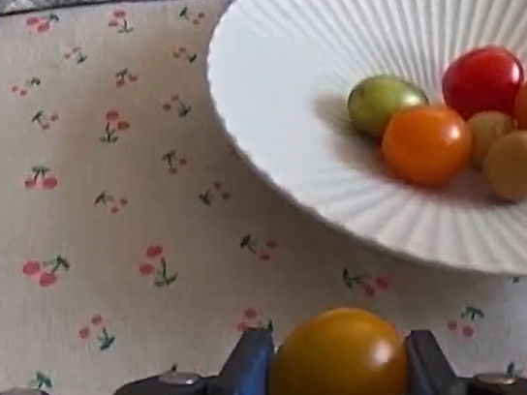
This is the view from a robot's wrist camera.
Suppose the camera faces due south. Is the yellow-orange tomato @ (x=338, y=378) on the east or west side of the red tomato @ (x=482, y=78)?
East.
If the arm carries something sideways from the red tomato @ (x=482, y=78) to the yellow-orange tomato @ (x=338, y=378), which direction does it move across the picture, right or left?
Left.
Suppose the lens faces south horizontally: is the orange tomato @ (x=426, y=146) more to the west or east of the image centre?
West.
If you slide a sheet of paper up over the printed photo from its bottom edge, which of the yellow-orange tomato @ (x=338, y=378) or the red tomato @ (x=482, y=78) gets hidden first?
The yellow-orange tomato.
